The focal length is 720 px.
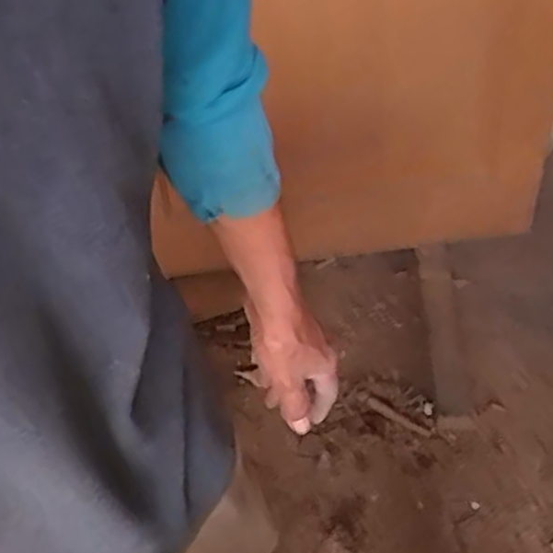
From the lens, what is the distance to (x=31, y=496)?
1.142ft

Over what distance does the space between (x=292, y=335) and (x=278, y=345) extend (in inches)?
0.55

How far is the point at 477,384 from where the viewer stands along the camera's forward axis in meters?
1.38

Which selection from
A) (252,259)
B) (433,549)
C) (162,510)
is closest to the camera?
(162,510)

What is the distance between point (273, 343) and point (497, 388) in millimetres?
902

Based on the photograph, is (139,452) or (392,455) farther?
(392,455)

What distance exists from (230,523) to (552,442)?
867 millimetres

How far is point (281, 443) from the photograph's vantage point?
1.35 metres

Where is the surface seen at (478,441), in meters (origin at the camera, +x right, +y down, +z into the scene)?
(0.359, 0.289, 1.316)

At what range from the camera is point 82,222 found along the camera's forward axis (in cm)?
29.1

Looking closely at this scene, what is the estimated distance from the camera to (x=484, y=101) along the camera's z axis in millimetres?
1324

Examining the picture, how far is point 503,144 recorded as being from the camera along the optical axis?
1326 millimetres

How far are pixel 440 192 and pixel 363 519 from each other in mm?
628

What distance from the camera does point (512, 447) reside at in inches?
51.69

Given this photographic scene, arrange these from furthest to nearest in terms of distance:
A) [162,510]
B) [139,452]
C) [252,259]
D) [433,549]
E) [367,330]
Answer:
[367,330] → [433,549] → [252,259] → [162,510] → [139,452]

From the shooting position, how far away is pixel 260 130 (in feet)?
1.58

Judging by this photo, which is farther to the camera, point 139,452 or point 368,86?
point 368,86

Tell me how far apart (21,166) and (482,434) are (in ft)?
3.95

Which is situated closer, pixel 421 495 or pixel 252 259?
pixel 252 259

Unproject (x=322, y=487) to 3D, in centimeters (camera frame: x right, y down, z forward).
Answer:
(8.1, 36.3, 130.2)

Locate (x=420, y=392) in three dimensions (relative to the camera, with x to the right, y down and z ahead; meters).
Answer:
(0.271, 0.213, 1.371)

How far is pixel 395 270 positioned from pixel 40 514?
3.986ft

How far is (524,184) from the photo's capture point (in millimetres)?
1304
